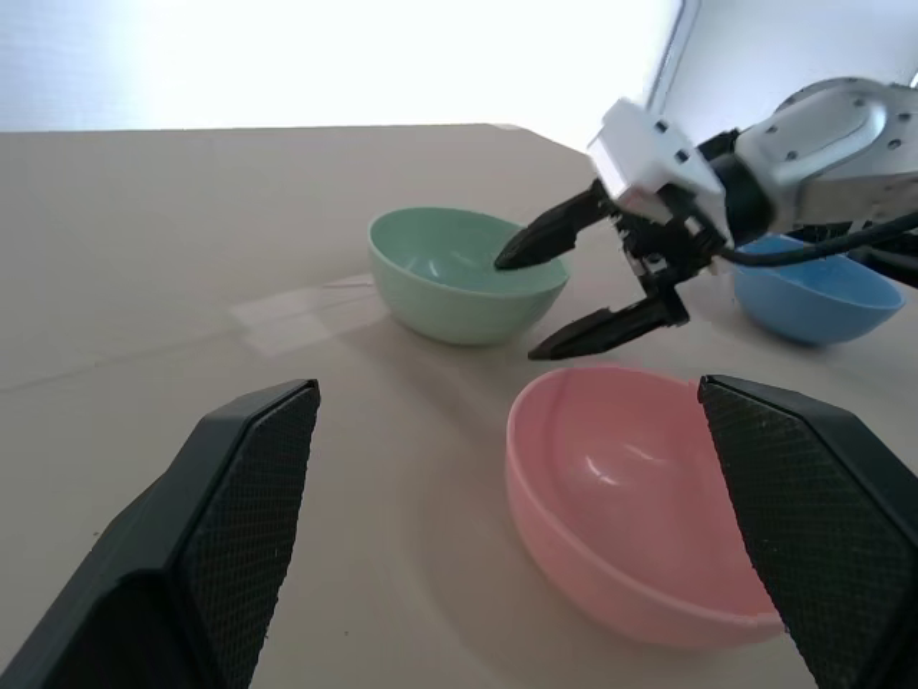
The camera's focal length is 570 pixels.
Prompt: Let's figure out how wide the green bowl seen at (468, 273) is. Report lengths in centimeters. Return JSON.
Response: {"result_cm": 12}

Prompt: Compute the depth of the green bowl seen at (468, 273) in camera coordinates. Report lengths in centimeters. Return JSON.
Response: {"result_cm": 40}

